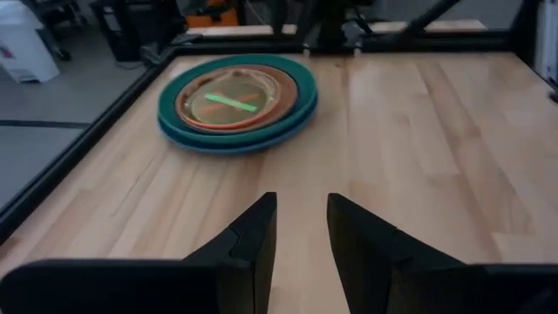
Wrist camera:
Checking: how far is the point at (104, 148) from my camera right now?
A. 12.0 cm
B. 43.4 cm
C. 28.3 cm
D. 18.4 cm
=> B.
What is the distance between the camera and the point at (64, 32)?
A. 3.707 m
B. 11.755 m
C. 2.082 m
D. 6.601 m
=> A.
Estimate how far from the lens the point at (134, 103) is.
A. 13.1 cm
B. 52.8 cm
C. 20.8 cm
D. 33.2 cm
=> B.
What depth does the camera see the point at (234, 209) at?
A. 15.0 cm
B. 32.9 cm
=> B.
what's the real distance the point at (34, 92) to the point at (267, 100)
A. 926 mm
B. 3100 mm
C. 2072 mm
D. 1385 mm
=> B.
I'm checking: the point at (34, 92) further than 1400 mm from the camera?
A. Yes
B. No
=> A.
